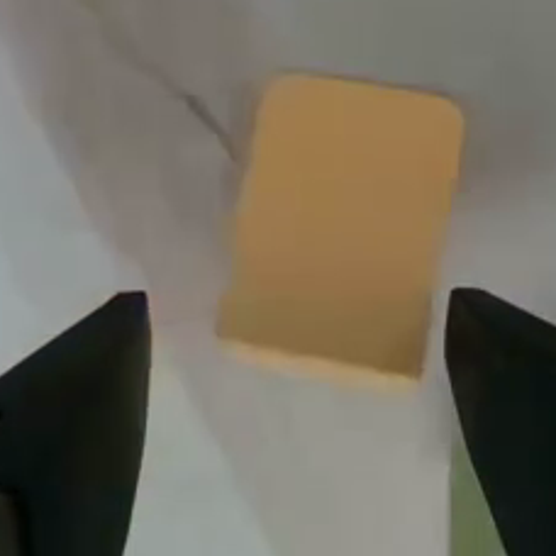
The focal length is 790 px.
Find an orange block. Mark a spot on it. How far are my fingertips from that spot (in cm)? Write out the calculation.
Where the fingertips would meet: pixel (298, 328), depth ≈ 11.0 cm
Orange block: pixel (345, 223), depth ≈ 12.2 cm
Ahead = object depth − fingertip depth = 12.2 − 11.0 = 1.2 cm
Right of the fingertips ≈ 0.8 cm
Down from the fingertips ≈ -1.4 cm
Straight-line distance = √(ahead² + right² + down²) = √(1.2² + 0.8² + (-1.4)²) = 2.0 cm
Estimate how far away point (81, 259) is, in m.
0.160
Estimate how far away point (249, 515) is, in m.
0.181
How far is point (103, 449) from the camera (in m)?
0.081
